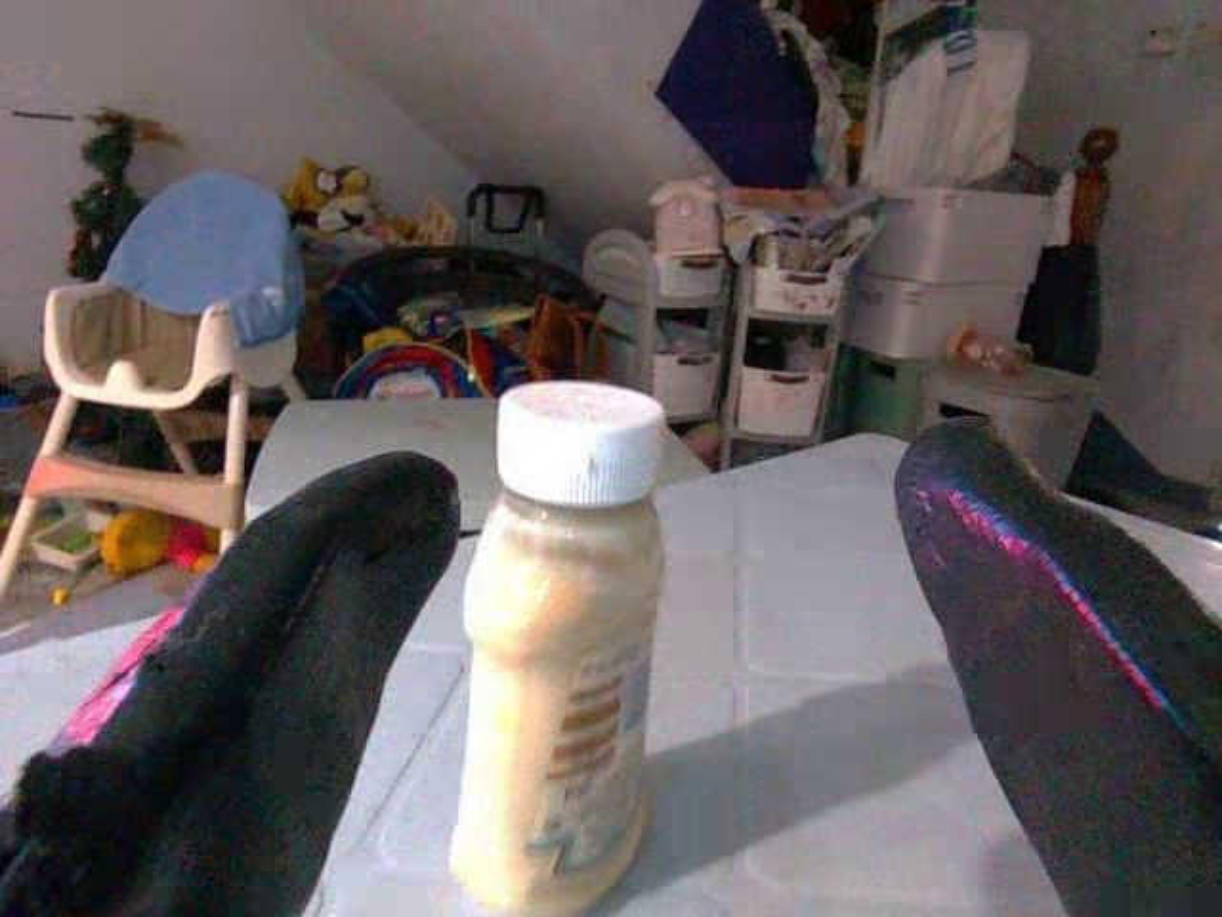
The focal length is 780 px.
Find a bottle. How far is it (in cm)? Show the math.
Position in the image: (560, 650)
Edge pixels: (470, 643), (651, 657)
Size in pixels = √((651 - 470)² + (657 - 643)²) = 182 px
True size ≈ 4.4 cm
Depth = focal length · true size / size in pixels = 780 · 4.4 / 182 = 18.9 cm
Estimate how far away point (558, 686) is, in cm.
17.5
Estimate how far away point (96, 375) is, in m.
1.40
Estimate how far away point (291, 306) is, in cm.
144.0
